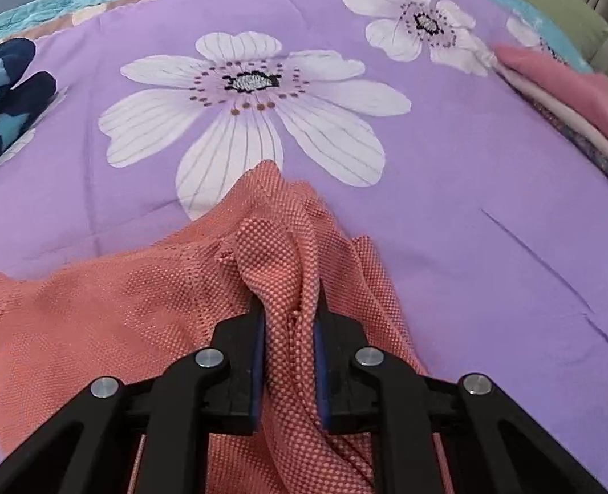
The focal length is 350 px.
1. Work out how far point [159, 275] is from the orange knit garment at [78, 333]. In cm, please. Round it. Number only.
4
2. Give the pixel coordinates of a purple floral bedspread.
[495, 264]
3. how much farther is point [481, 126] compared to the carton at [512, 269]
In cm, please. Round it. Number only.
carton not found
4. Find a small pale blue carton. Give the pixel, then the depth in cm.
small pale blue carton not found
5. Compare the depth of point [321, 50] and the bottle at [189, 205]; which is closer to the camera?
not in view
